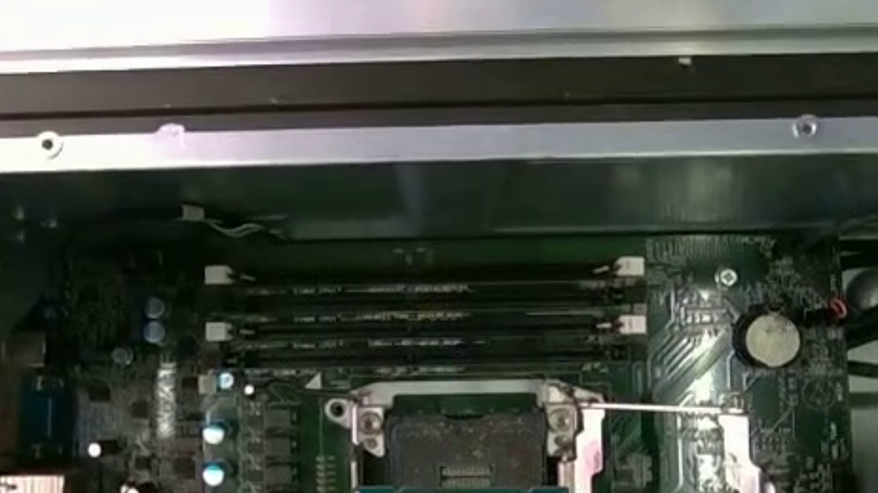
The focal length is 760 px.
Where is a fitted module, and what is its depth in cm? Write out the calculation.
Location: (452, 419)
Endpoints: (69, 490), (852, 490)
Size in pixels = 852 - 69 = 783 px
Real size ≈ 28.3 cm
Depth = focal length × real size / size in pixels = 760 × 28.3 / 783 = 27.5 cm
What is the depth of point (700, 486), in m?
0.276
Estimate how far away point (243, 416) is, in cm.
28.1
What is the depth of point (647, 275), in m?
0.282
